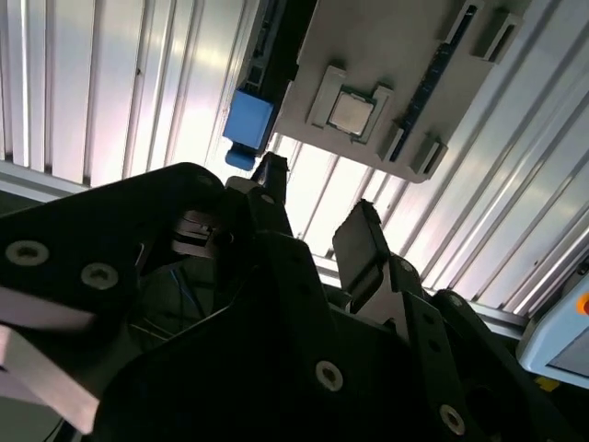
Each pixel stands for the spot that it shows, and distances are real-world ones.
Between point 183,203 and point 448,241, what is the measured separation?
1.271 ft

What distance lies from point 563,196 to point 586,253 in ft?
0.29

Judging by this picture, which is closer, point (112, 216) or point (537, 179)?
point (112, 216)

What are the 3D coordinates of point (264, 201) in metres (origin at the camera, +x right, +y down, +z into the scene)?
(-0.009, -0.005, 0.111)

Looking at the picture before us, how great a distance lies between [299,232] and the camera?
0.42m

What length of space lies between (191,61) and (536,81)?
0.32 m

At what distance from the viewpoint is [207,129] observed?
0.36 m

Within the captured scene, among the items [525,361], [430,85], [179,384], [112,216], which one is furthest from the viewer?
[525,361]

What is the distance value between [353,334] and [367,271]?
0.138 feet

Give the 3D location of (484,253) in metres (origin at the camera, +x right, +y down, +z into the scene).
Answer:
(0.225, 0.040, 0.427)

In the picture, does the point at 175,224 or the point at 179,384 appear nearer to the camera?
the point at 179,384

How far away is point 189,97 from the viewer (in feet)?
1.13

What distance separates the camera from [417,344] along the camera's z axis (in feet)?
0.27

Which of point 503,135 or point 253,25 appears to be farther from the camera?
point 503,135

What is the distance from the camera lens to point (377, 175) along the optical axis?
38.0 centimetres

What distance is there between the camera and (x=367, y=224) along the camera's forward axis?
0.14m

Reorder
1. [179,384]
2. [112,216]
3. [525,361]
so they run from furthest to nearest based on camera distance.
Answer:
[525,361] → [112,216] → [179,384]

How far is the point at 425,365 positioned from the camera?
0.250ft

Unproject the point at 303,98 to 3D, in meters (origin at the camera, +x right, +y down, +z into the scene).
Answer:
(0.010, -0.110, 0.334)

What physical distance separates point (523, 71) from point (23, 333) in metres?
0.40

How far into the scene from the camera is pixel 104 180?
38.8cm

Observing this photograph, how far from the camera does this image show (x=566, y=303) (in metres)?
0.41

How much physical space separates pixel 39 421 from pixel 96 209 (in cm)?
158.3
